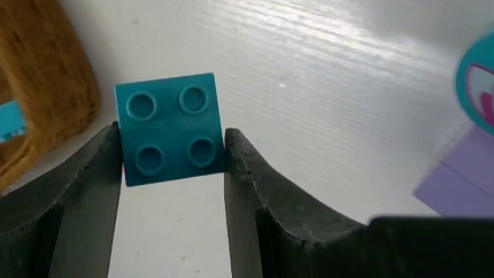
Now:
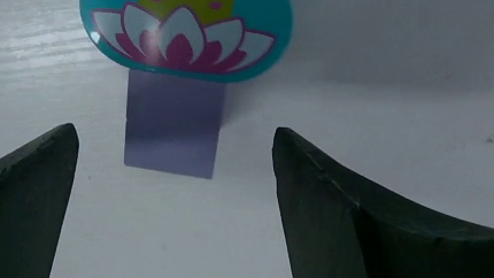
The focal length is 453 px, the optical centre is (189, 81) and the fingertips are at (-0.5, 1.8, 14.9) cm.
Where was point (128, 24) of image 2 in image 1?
out of view
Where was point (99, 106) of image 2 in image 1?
[395, 128]
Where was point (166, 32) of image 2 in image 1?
out of view
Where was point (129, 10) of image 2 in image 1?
out of view
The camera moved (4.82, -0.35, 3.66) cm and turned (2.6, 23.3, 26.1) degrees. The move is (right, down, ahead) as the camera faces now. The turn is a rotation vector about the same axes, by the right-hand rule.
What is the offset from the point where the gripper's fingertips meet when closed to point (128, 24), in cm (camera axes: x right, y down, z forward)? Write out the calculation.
In image 1: out of view, so can't triangulate
Estimated depth ≈ 13.3 cm
Right of the camera = (x - centre x) * depth / focal length = (128 - 189) * 13.3 / 453 = -1.8 cm
Down from the camera = (y - centre y) * depth / focal length = (24 - 81) * 13.3 / 453 = -1.7 cm
From the fingertips = (right, down, depth) - fingertips = (-1.8, -1.7, 13.3) - (-0.5, 1.8, 14.9) = (-1.3, -3.5, -1.6) cm
Between the fingers? no
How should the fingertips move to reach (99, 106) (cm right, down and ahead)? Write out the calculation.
In image 1: (395, 128)
Lens distortion: small
Corrected for the turn = (395, 128) rotated by (-2.6, -23.3, -26.1) degrees = (208, 95)
Shift in x = 208 - 99 = 109 px
Pixels from centre = 208 - 189 = 19 px
Depth = (focal length * move right - pixels from centre * move ahead) / shift = (453 * 4.82 - 19 * 3.66) / 109 = (2183.46 - 69.54) / 109 = 2113.92 / 109 = 19.4 cm
Right of the camera = (x - centre x) * depth / focal length = (99 - 189) * 19.4 / 453 = -3.9 cm
Down from the camera = (y - centre y) * depth / focal length = (106 - 81) * 19.4 / 453 = 1.1 cm
From the fingertips = (right, down, depth) - fingertips = (-3.9, 1.1, 19.4) - (-0.5, 1.8, 14.9) = (-3.4, -0.7, 4.5) cm
Between the fingers? no
